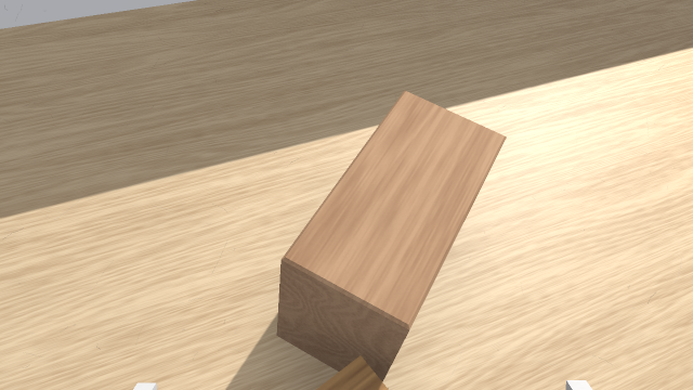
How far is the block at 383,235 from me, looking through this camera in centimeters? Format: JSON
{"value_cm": 24.5}
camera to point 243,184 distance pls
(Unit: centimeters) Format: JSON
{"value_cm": 35.3}
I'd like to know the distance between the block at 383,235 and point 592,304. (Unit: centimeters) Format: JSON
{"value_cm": 16.3}
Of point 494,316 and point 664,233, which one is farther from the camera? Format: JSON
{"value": "point 664,233"}
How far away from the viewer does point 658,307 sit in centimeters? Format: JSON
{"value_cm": 33.7}
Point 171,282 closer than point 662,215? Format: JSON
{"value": true}
